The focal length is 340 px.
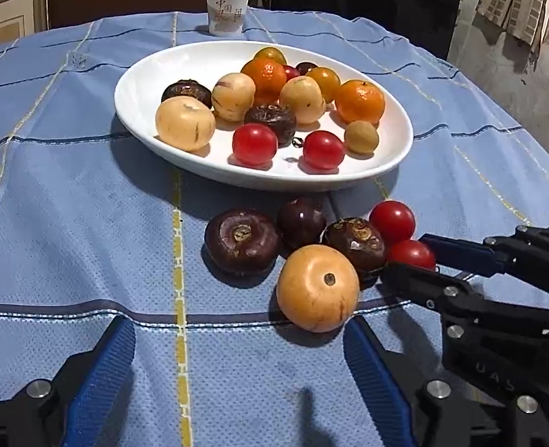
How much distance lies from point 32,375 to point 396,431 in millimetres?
159

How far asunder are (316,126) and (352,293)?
177mm

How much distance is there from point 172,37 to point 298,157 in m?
0.35

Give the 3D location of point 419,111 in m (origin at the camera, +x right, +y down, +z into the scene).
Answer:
(0.178, -0.135, 0.367)

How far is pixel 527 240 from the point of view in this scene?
160 millimetres

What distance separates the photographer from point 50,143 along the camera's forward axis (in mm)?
236

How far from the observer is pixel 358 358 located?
100 millimetres

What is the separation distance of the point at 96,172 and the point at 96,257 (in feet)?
0.27

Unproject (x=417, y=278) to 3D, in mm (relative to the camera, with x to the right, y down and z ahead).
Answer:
(77, 28, 166)

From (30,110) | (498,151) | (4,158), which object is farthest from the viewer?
(498,151)

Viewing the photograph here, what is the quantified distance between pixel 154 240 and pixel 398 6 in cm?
158.3

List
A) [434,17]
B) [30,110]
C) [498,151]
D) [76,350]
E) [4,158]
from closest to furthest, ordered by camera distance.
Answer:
[76,350], [4,158], [30,110], [498,151], [434,17]

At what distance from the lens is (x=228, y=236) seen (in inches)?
7.04

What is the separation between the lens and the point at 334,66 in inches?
13.77

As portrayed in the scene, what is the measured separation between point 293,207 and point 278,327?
0.222 ft

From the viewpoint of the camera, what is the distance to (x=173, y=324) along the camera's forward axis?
158 mm

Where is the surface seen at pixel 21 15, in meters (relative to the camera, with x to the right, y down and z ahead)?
(-0.891, -0.785, 0.791)

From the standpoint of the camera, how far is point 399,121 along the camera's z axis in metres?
0.28

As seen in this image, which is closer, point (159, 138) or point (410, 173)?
point (159, 138)

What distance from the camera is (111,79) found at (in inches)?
12.56

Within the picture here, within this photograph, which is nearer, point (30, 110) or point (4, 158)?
point (4, 158)

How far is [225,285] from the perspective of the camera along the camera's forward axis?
7.06 inches

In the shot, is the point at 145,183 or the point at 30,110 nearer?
the point at 145,183
